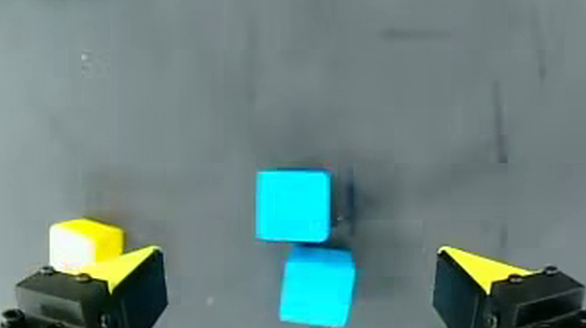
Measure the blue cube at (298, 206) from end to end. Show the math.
Actual size ≈ 3.1 cm
Endpoints: (256, 206), (329, 206)
Size in pixels = 329 − 256 = 73 px
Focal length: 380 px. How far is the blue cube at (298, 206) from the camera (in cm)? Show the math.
Depth = focal length × actual size ÷ size in pixels = 380 × 3.1 ÷ 73 = 16.1 cm
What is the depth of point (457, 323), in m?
0.085
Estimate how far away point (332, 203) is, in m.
0.185
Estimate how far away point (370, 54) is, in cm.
19.0
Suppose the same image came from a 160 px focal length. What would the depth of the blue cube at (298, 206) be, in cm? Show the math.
Depth = focal length × actual size ÷ size in pixels = 160 × 3.1 ÷ 73 = 6.8 cm
